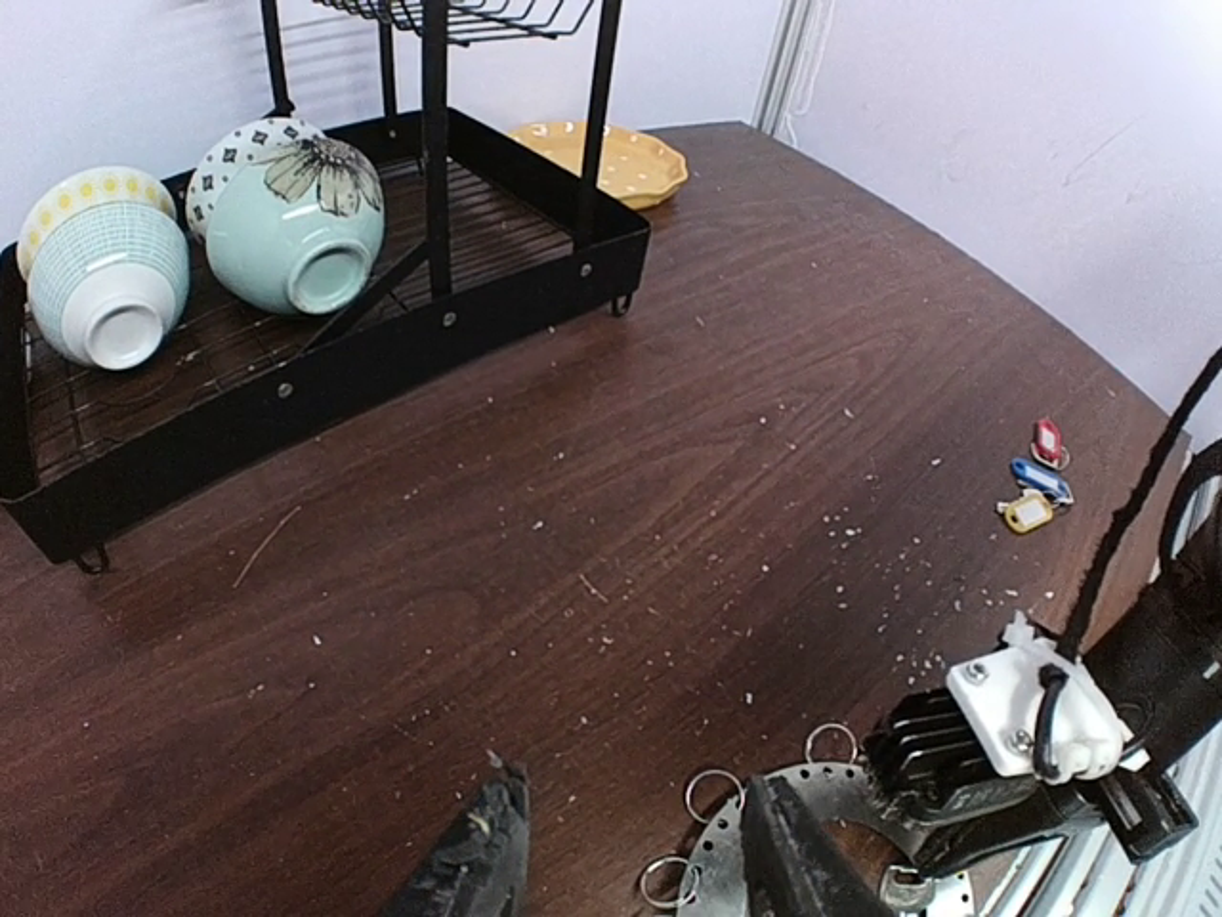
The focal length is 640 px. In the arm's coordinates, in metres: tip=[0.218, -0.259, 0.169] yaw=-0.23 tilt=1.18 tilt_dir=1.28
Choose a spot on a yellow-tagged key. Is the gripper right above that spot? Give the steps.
Yellow-tagged key: at (1028, 511)
Going straight down, the gripper lands at: (570, 894)
Gap right in the picture ≈ 0.292 m
Gap up in the picture ≈ 0.219 m
Picture right, in the arm's axes = (cos(yaw), sin(yaw)) = (cos(-0.23), sin(-0.23)) = (0.974, -0.228)
Picture up, in the arm's axes = (-sin(yaw), cos(yaw)) = (0.228, 0.974)
Move = gap right × picture right + gap up × picture up = 0.292 × (0.974, -0.228) + 0.219 × (0.228, 0.974) = (0.334, 0.147) m
New position = tip + move = (0.218, -0.259) + (0.334, 0.147) = (0.552, -0.112) m
Length of the move = √(0.334² + 0.147²) = 0.365 m
Lined up (within 0.02 m)? 0.365 ≥ 0.02, so no
